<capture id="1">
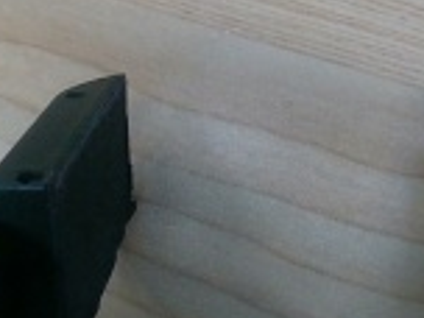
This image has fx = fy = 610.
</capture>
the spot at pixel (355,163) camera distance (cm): 11.1
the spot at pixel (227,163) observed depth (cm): 11.3
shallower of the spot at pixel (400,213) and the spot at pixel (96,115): spot at pixel (96,115)
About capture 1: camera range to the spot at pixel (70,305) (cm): 7.1
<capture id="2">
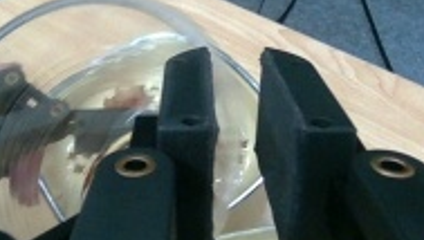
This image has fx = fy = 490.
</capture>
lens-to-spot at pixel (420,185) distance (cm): 7.0
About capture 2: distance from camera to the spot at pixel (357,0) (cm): 138.1
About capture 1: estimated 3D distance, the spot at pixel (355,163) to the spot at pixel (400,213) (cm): 1.2
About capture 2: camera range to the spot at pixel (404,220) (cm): 6.2
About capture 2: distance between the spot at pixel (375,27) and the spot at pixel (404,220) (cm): 135.0
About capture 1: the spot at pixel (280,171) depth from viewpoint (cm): 11.1
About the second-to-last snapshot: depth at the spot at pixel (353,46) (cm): 12.2
